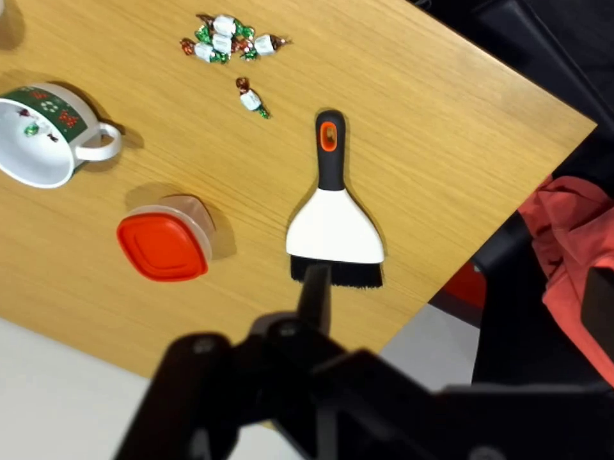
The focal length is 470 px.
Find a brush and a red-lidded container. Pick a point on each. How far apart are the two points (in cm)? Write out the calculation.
Brush: at (334, 238), depth ~ 69.4 cm
Red-lidded container: at (166, 230), depth ~ 64.0 cm
Difference across the image ~ 22.5 cm
Depth difference = 69.4 - 64.0 = 5.4 cm
Straight-line distance = sqrt(difference across the image**2 + depth difference**2) = sqrt(22.5**2 + 5.4**2) = 23.1 cm
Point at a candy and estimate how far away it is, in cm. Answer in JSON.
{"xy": [249, 98], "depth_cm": 57.6}
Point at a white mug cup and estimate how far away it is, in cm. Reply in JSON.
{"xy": [58, 130], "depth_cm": 55.7}
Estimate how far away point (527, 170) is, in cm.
59.9
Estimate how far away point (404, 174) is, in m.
0.626
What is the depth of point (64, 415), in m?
0.898
